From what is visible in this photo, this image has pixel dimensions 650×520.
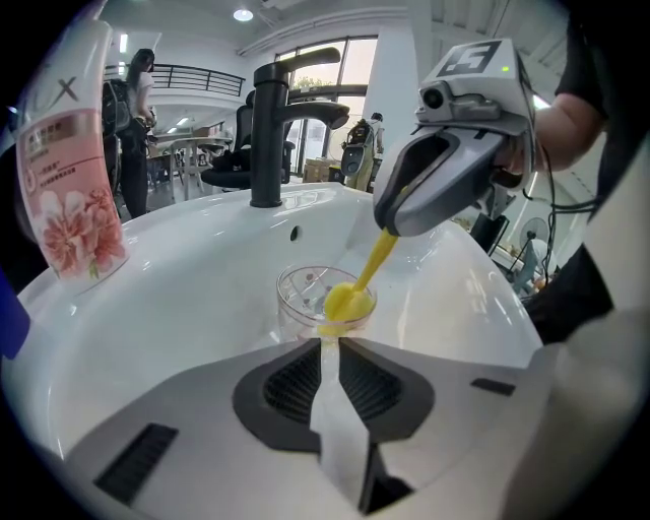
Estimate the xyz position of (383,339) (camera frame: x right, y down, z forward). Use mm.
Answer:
(80, 111, 191)

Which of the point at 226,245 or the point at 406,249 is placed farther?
the point at 406,249

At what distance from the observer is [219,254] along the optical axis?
114 mm

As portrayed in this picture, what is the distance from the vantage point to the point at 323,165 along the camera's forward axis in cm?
304.8

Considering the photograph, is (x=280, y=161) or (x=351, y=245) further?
(x=351, y=245)

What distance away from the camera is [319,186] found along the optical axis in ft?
1.246

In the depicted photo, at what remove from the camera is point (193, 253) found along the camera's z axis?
0.097 meters

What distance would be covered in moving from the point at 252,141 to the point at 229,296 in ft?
0.582

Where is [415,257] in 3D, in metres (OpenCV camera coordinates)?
(0.221, -0.008, 0.341)

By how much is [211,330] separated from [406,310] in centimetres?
27.6

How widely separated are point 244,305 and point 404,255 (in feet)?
1.161

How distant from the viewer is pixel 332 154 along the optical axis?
349.4 cm

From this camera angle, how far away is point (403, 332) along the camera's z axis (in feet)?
0.666

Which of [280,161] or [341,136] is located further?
[341,136]

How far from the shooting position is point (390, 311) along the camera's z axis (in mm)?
235

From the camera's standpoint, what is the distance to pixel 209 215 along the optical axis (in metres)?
0.141

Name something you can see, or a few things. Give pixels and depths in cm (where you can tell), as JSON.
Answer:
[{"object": "clear cup", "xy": [304, 298]}, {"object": "pink flowered bottle", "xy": [72, 193]}, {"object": "yellow brush", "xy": [352, 298], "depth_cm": 11.5}, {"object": "black tap", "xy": [268, 132], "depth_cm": 13.8}]

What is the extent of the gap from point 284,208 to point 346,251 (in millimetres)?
195
